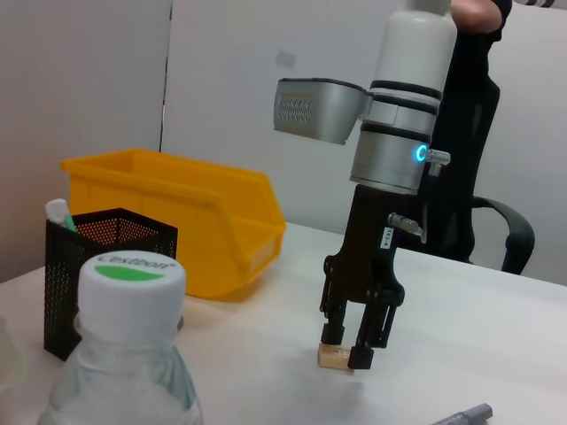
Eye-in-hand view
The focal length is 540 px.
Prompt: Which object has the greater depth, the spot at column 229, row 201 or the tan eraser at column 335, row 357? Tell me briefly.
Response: The spot at column 229, row 201 sits farther back.

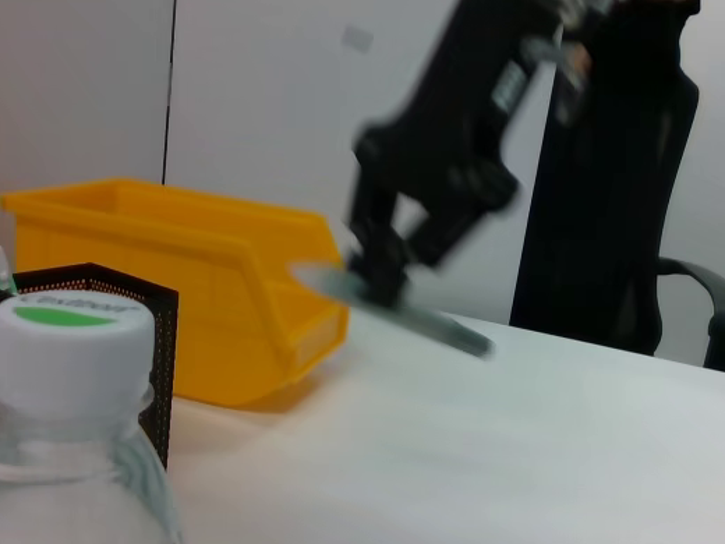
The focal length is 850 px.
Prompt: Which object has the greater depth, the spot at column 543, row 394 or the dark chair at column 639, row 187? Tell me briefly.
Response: The dark chair at column 639, row 187 sits farther back.

